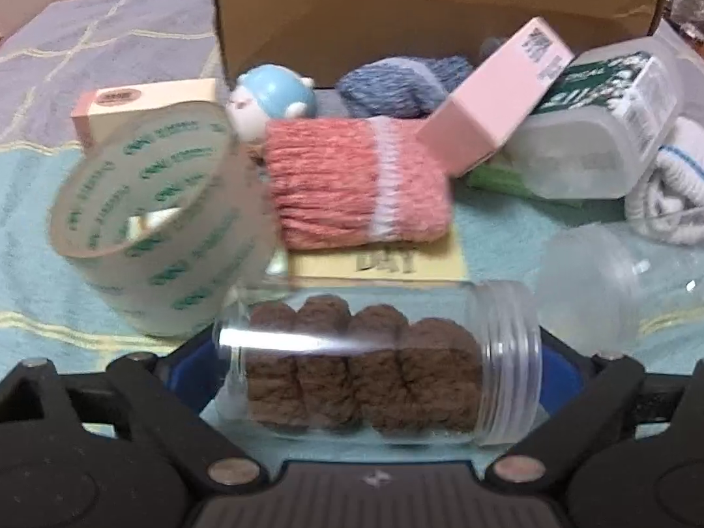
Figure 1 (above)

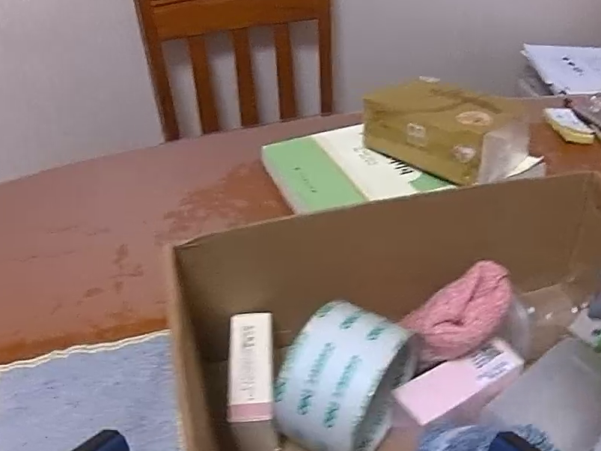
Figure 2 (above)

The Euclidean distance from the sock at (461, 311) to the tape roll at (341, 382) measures 9 centimeters.
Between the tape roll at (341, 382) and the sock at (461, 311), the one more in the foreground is the tape roll.
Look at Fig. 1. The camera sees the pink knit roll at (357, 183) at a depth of 20 centimeters.
